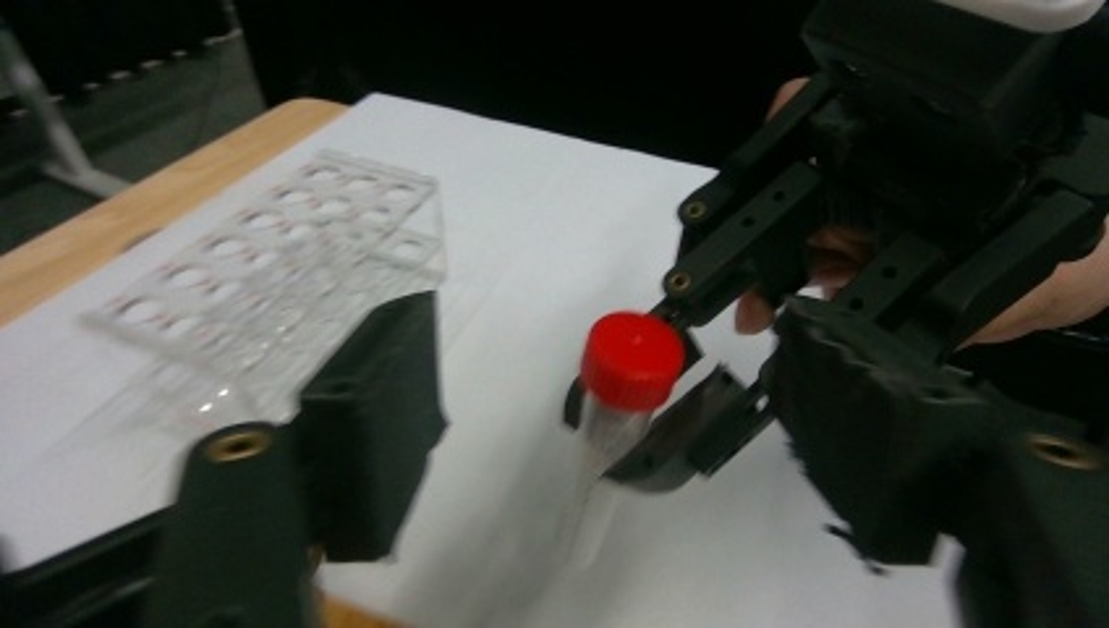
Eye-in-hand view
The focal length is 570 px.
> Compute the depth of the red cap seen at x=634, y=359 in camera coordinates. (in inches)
Approximately 4.6 in.
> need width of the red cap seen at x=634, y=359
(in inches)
Approximately 0.8 in.
